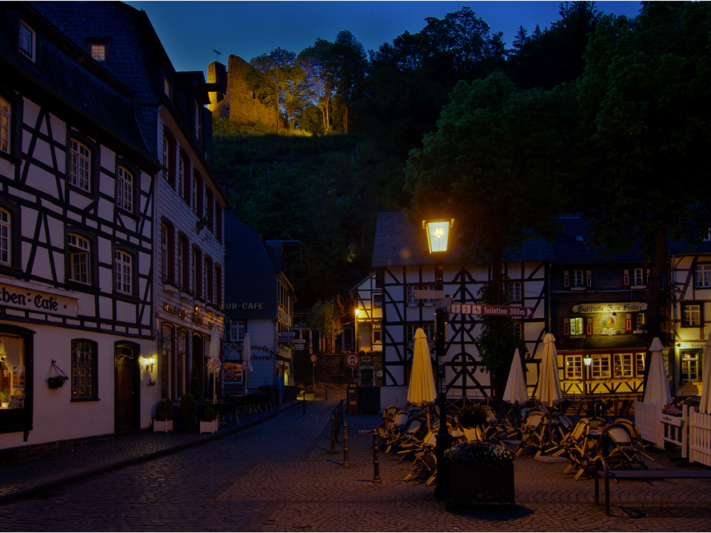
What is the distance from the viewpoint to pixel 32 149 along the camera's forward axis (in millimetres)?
15761

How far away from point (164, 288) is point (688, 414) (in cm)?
1530

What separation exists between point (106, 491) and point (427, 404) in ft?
31.3

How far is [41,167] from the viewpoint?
16105mm

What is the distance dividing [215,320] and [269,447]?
15.3 metres

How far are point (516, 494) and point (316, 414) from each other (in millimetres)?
20850

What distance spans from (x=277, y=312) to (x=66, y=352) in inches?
1163

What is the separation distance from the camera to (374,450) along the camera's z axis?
1132 centimetres

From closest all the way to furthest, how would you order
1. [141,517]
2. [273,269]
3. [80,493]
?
[141,517] → [80,493] → [273,269]

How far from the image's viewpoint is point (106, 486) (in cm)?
1132

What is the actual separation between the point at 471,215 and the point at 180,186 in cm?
1006

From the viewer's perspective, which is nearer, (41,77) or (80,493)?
(80,493)

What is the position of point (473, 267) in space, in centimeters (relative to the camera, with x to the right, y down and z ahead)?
(553, 4, 3487)

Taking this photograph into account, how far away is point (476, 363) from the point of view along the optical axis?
1344 inches

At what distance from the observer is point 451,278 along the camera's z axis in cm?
3565

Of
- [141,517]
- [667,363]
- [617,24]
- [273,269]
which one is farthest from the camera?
[273,269]

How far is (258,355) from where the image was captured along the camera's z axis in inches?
1798

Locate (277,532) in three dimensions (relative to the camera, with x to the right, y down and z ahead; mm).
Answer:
(-819, 2811, 7833)

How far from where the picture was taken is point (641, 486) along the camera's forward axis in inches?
430

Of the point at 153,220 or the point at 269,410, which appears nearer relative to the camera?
the point at 153,220

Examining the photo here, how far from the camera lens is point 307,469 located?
43.5 ft

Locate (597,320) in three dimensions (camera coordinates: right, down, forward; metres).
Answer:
(11.83, 2.65, 36.20)
